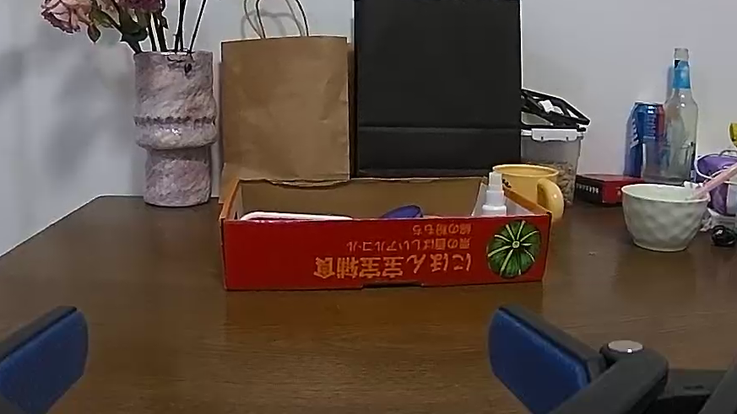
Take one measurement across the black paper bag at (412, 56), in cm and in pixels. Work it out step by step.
Real size ~ 25.4 cm
Endpoints: (354, 56), (520, 56)
Size in the image = 520 - 354 = 166 px
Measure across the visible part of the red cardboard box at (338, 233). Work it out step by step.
Real size ~ 32.2 cm
Endpoints: (222, 235), (549, 230)
Size in the image = sqrt((549 - 222)**2 + (235 - 230)**2) = 327 px
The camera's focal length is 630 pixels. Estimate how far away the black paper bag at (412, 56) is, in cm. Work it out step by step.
Distance from the camera = focal length * real size / size in the image = 630 * 25.4 / 166 = 96.4 cm
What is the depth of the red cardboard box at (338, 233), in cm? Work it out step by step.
Distance from the camera = focal length * real size / size in the image = 630 * 32.2 / 327 = 62.0 cm
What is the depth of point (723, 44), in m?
0.979
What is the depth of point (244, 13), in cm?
103.1
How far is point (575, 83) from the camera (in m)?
1.013
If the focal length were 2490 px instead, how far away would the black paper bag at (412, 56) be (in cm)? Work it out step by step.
Distance from the camera = focal length * real size / size in the image = 2490 * 25.4 / 166 = 381.0 cm
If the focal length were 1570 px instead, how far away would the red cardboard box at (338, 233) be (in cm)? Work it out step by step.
Distance from the camera = focal length * real size / size in the image = 1570 * 32.2 / 327 = 154.6 cm
